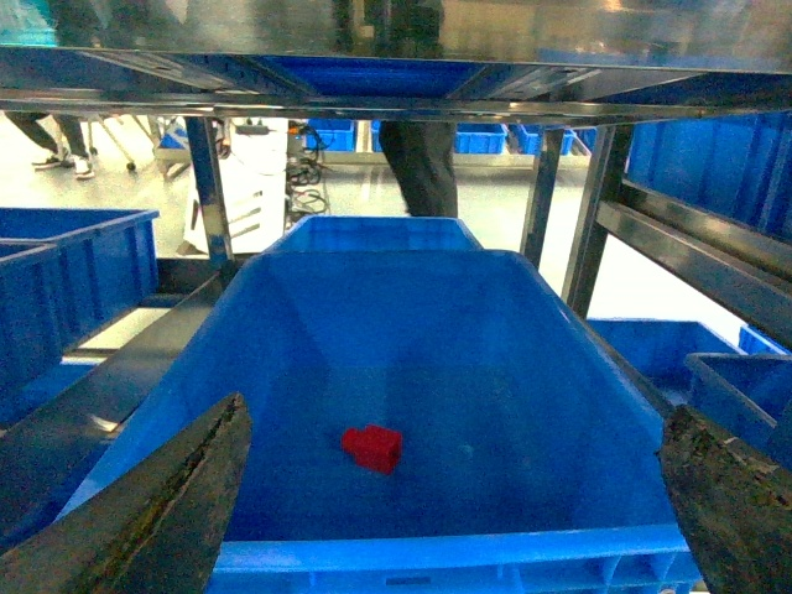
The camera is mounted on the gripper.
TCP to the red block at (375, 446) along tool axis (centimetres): 28.0
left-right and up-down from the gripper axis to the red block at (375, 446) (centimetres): left 4.0, then down 29.5
